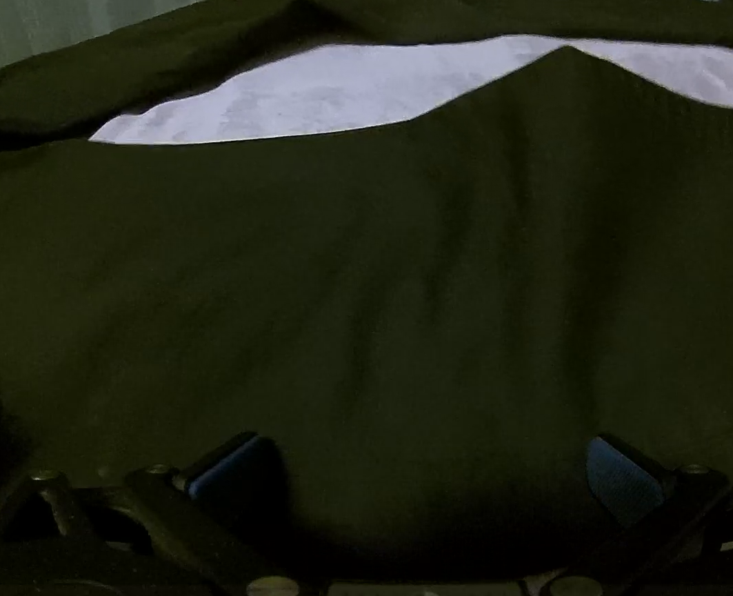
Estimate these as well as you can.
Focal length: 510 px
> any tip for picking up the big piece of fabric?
Pinch a raised fold or the free edge and lift slowly so it doesn't snag or drag what's under it.
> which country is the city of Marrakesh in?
Morocco
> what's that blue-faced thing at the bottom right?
It looks like one of the gripper's own fingertips, with a blue pad on it.
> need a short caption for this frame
A gripper faces a large dark green cloth with a pale layer showing past its edge.
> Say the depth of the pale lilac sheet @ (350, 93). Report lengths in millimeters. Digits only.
258
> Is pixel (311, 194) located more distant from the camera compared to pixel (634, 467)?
yes
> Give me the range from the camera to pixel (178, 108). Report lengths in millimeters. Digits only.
293
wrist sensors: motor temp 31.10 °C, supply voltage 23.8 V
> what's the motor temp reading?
The motor temp reads 31.10 °C.
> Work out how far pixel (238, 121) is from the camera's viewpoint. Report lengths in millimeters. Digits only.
261
